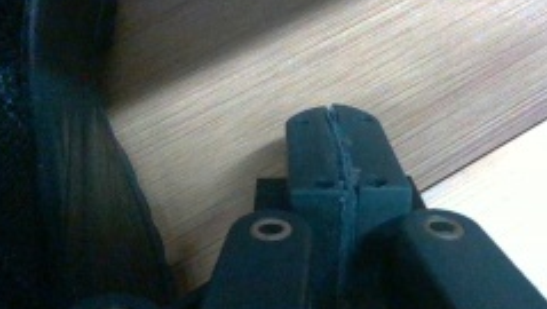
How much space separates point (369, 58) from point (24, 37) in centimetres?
8.1

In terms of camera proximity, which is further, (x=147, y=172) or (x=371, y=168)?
(x=147, y=172)

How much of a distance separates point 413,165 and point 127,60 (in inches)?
3.32

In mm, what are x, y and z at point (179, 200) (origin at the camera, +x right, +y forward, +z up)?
(-22, 120, -11)

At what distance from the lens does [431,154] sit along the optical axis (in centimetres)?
11.6

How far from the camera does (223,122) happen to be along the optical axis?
0.420ft

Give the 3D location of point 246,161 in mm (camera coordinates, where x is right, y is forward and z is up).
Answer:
(-7, 122, -2)

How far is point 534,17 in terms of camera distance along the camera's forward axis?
12.8 cm

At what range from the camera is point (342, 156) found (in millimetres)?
81

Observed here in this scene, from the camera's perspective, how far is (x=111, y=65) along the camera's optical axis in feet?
0.466

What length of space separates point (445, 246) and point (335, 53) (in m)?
0.077

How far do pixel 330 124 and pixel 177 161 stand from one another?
0.050 meters

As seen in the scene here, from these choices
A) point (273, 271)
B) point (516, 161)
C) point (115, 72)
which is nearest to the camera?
point (273, 271)

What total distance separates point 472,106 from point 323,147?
54 millimetres

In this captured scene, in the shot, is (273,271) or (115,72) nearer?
(273,271)

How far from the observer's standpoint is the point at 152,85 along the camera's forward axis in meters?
0.137

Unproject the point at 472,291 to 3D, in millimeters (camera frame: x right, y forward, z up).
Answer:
(23, 57, -16)

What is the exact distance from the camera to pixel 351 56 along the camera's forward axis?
0.131 metres

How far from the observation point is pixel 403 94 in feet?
0.405

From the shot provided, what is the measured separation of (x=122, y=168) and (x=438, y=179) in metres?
0.074

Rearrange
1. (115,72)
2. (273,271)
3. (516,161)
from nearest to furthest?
1. (273,271)
2. (516,161)
3. (115,72)

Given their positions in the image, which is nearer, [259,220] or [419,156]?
[259,220]

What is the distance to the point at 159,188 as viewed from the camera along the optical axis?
0.401ft
